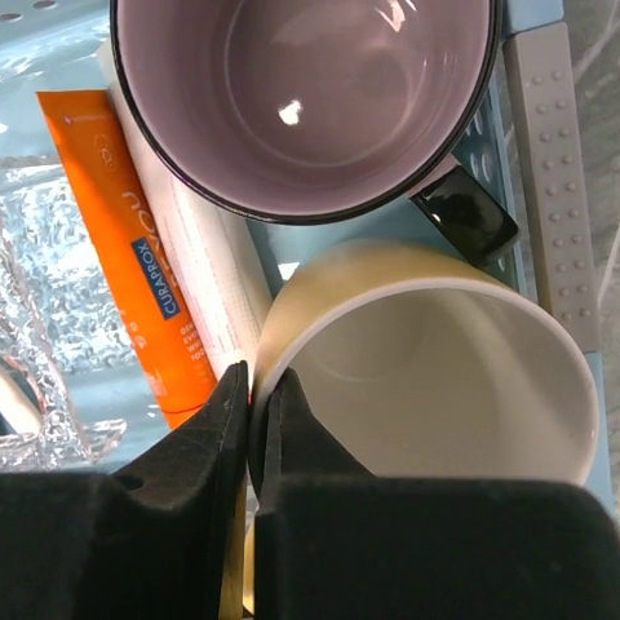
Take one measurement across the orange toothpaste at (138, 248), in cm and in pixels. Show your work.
Actual span ≈ 2.3 cm
Edge pixels: (100, 263), (160, 240)
Span in the image = sqrt((160 - 100)^2 + (263 - 240)^2) = 64 px
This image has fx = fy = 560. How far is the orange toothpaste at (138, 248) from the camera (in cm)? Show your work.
Distance from the camera = focal length * actual span / span in the image = 560 * 2.3 / 64 = 20.1 cm
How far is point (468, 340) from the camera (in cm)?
18.0
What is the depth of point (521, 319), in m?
0.138
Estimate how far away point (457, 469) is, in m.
0.169
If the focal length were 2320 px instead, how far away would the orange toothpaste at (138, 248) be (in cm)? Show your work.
Distance from the camera = focal length * actual span / span in the image = 2320 * 2.3 / 64 = 83.4 cm
